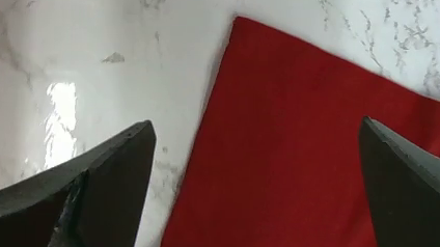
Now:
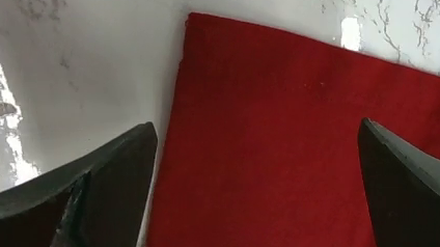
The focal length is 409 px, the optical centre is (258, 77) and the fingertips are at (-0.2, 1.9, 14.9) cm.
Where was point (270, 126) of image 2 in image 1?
[283, 104]
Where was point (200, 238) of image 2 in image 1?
[222, 179]
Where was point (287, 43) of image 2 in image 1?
[299, 47]
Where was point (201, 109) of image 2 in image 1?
[236, 81]
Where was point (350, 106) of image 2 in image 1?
[342, 101]
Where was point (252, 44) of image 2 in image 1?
[275, 43]
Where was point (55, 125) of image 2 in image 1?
[145, 75]
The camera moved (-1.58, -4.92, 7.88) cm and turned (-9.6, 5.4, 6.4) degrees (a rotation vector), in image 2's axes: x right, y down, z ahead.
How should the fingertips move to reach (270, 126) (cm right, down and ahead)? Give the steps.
Same point in image 1: (283, 104)
Lens distortion: small
Without the rotation = (283, 104) rotated by (9.6, -5.4, -6.4) degrees = (243, 35)
Shift in y = 35 - 126 = -91 px
Pixels from centre = 35 - 77 = -42 px
Depth = (focal length × move down - pixels from centre × move ahead) / shift = (409 × (-4.92) - (-42) × 7.88) / (-91) = (-2012.28 - (-330.96)) / (-91) = -1681.32 / (-91) = 18.5 cm
Right of the camera = (x - centre x) × depth / focal length = (270 - 258) × 18.5 / 409 = 0.5 cm
Down from the camera = (y - centre y) × depth / focal length = (126 - 77) × 18.5 / 409 = 2.2 cm
From the fingertips = (right, down, depth) - fingertips = (0.5, 2.2, 18.5) - (-0.2, 1.9, 14.9) = (0.7, 0.3, 3.6) cm
Is that point where the fingertips would close? no
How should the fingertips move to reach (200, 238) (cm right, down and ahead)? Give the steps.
Same point in image 1: (222, 179)
Lens distortion: small
Without the rotation = (222, 179) rotated by (9.6, -5.4, -6.4) degrees = (192, 115)
Shift in y = 115 - 238 = -123 px
Pixels from centre = 115 - 77 = 38 px
Depth = (focal length × move down - pixels from centre × move ahead) / shift = (409 × (-4.92) - 38 × 7.88) / (-123) = (-2012.28 - 299.44) / (-123) = -2311.72 / (-123) = 18.8 cm
Right of the camera = (x - centre x) × depth / focal length = (200 - 258) × 18.8 / 409 = -2.7 cm
Down from the camera = (y - centre y) × depth / focal length = (238 - 77) × 18.8 / 409 = 7.4 cm
From the fingertips = (right, down, depth) - fingertips = (-2.7, 7.4, 18.8) - (-0.2, 1.9, 14.9) = (-2.5, 5.5, 3.9) cm
Is that point where the fingertips would close? no
